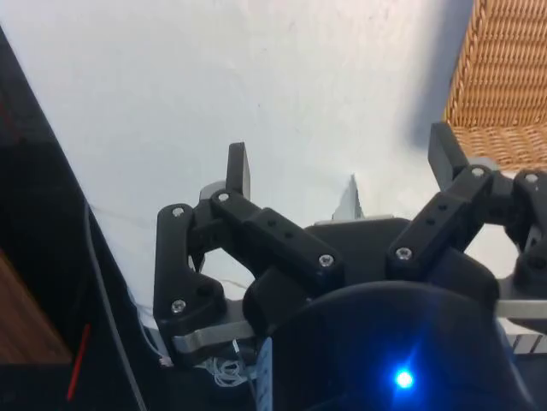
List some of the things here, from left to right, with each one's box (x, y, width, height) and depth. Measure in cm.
- brown wooden board: [0, 251, 71, 113], 102.9 cm
- red stick: [66, 324, 25, 78], 120.3 cm
- wicker basket: [444, 0, 103, 170], 60.3 cm

